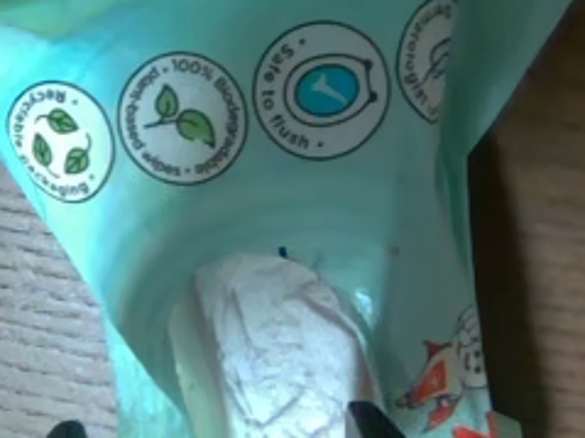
Which way should the round label seen at (184,103) be pushed to move it toward the middle of the photo, left or right?
(a) right
(b) left
a
A puck slides from the round label seen at (184,103) horizontally toward the right border of the image. Will it go over the image's central vertical line?
(a) no
(b) yes
b
